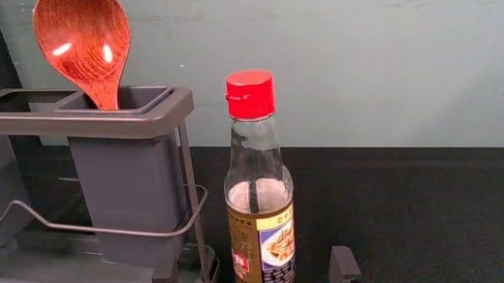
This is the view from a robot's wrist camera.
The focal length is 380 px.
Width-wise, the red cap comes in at 28 mm.
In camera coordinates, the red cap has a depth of 224 mm.
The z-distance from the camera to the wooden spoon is 257 mm.
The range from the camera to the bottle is 249 mm.
